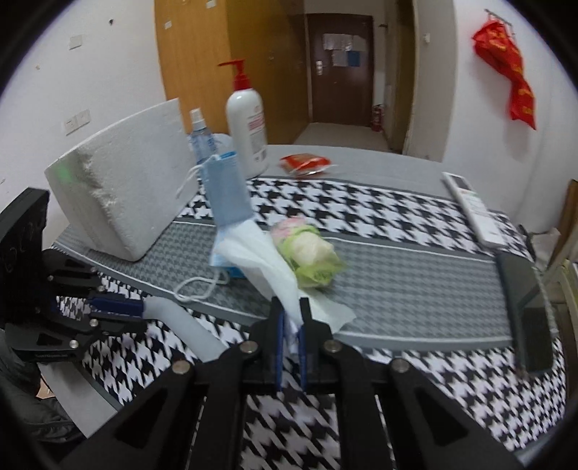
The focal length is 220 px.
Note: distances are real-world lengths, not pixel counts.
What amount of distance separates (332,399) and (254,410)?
54 millimetres

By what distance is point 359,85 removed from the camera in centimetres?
268.1

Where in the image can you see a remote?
(473, 206)

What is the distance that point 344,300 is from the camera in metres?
0.18

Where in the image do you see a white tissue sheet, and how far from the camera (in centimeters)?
[253, 246], 15.3 centimeters

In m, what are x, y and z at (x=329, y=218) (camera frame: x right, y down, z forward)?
(0.048, -0.034, 0.262)

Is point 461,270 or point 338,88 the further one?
point 338,88

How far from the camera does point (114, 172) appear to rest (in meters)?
0.17

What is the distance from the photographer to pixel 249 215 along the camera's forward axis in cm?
25.6

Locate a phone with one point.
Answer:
(524,300)

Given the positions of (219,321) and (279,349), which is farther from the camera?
(219,321)

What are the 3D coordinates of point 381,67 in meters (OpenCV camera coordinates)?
(1.408, -2.739, 2.343)

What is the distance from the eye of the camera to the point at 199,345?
150 millimetres

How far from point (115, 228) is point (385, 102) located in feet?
11.58

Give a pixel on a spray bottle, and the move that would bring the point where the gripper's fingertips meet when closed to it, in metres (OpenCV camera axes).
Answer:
(201,137), offset (-0.161, -0.233, 0.215)

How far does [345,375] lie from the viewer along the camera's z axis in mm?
63

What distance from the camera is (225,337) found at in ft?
0.54

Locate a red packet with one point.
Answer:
(307, 163)

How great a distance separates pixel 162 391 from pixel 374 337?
150 millimetres

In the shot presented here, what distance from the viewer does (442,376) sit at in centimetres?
11.9

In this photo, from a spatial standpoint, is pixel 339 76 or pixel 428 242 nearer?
pixel 428 242

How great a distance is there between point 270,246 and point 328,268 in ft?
0.15

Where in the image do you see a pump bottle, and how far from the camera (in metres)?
(247, 127), 0.289 metres
